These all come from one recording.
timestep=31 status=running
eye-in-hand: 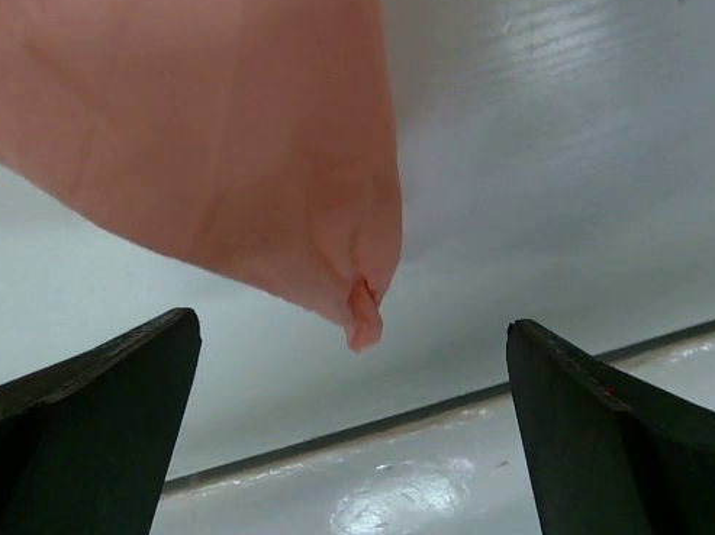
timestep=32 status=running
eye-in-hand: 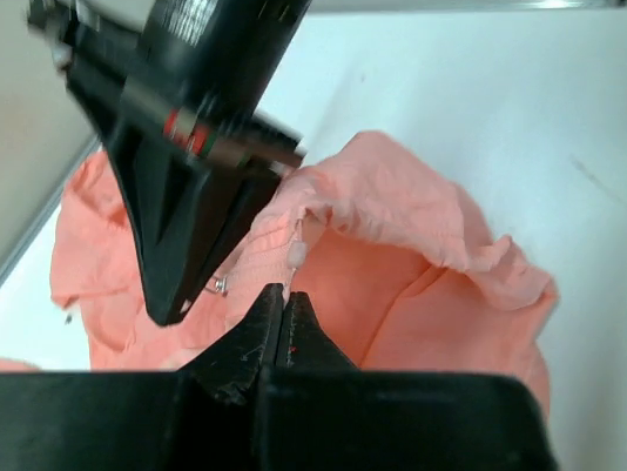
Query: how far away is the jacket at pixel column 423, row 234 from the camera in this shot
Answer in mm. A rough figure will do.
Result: About 285 millimeters.
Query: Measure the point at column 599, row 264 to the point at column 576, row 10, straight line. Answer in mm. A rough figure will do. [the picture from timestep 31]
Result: About 93 millimeters.
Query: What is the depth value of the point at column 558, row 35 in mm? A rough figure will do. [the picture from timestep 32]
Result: About 523 millimeters.
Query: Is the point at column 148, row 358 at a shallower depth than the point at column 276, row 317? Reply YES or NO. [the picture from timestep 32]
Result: NO.
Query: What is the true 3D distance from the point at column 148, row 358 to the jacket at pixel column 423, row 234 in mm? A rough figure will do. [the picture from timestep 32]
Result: About 256 millimeters.
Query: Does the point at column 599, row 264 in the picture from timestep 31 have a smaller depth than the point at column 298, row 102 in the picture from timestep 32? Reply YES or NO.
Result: YES.
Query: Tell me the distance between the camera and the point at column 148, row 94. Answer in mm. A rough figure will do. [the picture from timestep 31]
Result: About 149 millimeters.
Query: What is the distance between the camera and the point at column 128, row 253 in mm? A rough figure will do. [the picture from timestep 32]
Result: About 509 millimeters.
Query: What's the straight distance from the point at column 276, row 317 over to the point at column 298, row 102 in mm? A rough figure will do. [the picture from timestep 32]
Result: About 514 millimeters.
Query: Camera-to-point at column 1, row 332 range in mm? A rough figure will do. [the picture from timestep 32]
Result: About 546 millimeters.
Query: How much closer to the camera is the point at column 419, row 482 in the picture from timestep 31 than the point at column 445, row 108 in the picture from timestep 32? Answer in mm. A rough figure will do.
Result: 241 millimeters.
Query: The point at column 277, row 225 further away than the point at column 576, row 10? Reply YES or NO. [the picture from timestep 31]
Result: YES.
